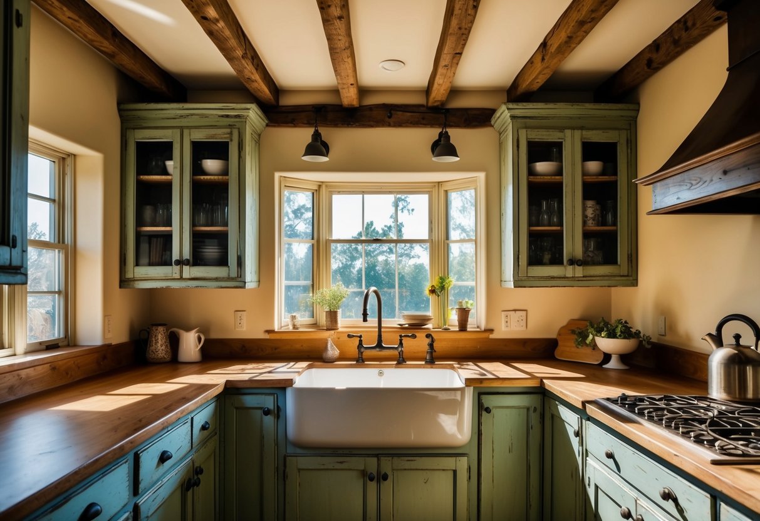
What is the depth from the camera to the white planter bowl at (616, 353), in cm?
263.7
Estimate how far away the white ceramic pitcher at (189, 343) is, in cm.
289.6
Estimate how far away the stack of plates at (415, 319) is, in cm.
308.6
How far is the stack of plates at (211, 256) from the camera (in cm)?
277.1
